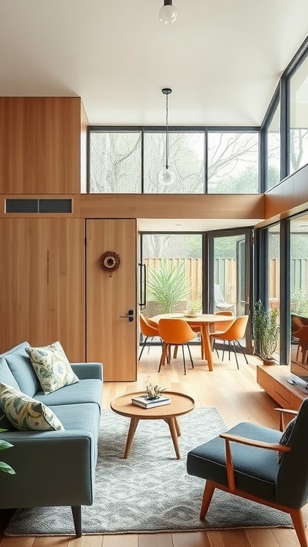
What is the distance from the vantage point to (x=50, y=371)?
152 inches

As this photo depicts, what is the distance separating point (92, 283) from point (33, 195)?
1.30 meters

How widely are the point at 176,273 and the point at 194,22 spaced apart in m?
4.76

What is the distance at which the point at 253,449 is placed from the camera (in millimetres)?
2707

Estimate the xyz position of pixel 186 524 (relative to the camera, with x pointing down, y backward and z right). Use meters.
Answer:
(1.38, -2.59, 0.18)

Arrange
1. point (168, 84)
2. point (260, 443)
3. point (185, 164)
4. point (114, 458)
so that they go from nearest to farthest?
point (260, 443) < point (114, 458) < point (168, 84) < point (185, 164)

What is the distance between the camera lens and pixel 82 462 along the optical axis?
2.44 metres

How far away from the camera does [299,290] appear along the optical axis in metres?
5.44

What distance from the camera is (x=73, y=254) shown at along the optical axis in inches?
234

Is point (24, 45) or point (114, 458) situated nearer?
point (114, 458)

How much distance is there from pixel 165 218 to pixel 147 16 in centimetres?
253

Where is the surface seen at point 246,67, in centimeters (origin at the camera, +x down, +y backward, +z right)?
(-231, -540, 104)

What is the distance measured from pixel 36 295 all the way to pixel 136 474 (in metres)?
3.20

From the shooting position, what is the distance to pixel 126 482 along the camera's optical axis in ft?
10.2

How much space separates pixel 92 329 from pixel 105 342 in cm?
22

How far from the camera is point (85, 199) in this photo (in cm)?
595

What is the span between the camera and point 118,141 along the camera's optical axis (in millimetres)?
6875

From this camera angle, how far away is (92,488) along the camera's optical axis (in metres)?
2.46

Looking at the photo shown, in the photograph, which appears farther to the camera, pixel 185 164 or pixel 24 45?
pixel 185 164

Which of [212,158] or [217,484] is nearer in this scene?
[217,484]

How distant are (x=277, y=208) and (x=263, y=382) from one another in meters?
2.04

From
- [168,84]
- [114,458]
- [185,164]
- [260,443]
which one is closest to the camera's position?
[260,443]

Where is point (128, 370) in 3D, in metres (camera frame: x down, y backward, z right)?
(1.22, -5.98, -0.32)
